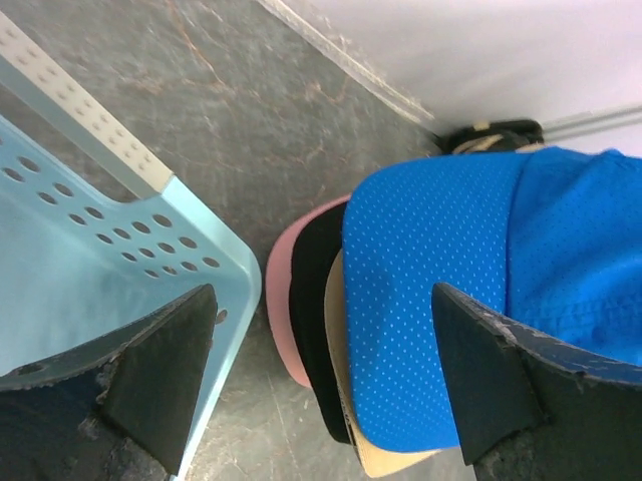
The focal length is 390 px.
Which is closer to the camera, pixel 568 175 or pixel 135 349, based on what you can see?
pixel 135 349

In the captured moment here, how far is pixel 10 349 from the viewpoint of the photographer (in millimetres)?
169

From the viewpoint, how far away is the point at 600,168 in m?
0.196

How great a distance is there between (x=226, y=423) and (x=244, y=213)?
0.147 meters

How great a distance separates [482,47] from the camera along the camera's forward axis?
44.2 centimetres

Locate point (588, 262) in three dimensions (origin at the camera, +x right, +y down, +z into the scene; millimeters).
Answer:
(121, 10, 179)

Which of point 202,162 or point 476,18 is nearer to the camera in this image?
point 202,162

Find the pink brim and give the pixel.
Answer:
(279,291)

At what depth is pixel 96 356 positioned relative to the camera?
0.080m

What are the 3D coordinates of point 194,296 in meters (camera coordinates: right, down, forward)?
(-0.042, 0.018, 0.125)

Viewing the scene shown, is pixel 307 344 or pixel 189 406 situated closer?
pixel 189 406

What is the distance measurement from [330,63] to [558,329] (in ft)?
1.167

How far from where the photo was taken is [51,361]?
0.257 feet

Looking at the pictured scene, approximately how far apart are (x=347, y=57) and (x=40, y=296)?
373mm

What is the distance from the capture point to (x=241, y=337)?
175 mm

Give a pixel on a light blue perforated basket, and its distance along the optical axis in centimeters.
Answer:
[101, 282], 20.2 centimeters

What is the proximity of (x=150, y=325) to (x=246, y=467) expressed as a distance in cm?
22.0

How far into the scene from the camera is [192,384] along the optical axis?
11.8 cm

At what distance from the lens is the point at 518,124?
68.2 centimetres

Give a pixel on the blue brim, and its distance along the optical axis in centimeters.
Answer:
(441, 261), 18.0 centimeters
